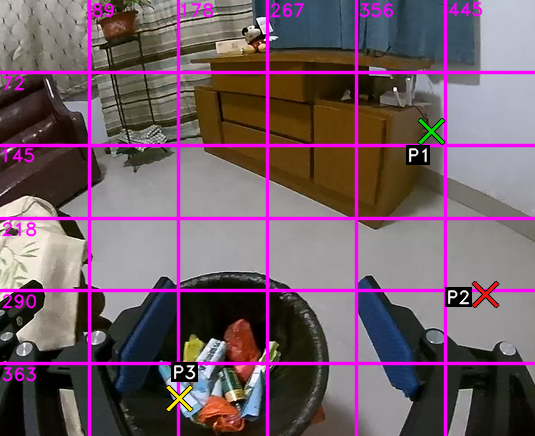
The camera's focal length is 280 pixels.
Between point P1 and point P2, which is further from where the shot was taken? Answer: Seen from the camera, of point P2 and point P1 the further one is point P1.
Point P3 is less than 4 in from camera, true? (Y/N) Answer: N
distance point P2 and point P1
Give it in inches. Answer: Measured in 3D, the distance from point P2 to point P1 is 30.6 in.
